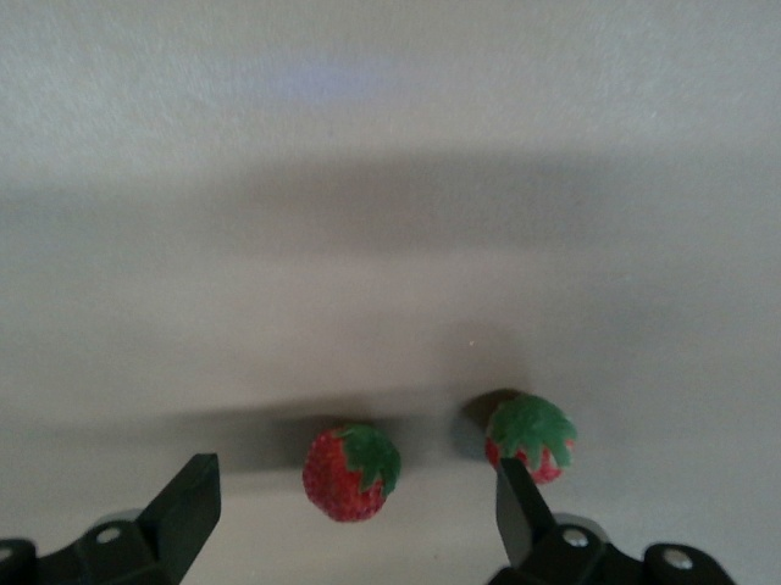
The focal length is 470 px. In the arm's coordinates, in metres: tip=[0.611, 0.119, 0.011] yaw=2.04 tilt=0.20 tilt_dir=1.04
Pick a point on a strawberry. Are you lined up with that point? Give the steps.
Strawberry: at (354, 462)
Going straight down, the gripper lands at: (362, 466)
Offset right in the picture ≈ -0.004 m
Offset up in the picture ≈ 0.006 m
Picture right, in the arm's axes = (cos(yaw), sin(yaw)) = (cos(2.04), sin(2.04)) = (-0.452, 0.892)
Picture up, in the arm's axes = (-sin(yaw), cos(yaw)) = (-0.892, -0.452)
Move = offset right × picture right + offset up × picture up = -0.004 × (-0.452, 0.892) + 0.006 × (-0.892, -0.452) = (-0.004, -0.006) m
New position = tip + move = (0.611, 0.119) + (-0.004, -0.006) = (0.607, 0.113) m
Length of the move = √((-0.004)² + (-0.006)²) = 0.007 m
Lined up (within 0.02 m)? 0.007 < 0.02, so yes
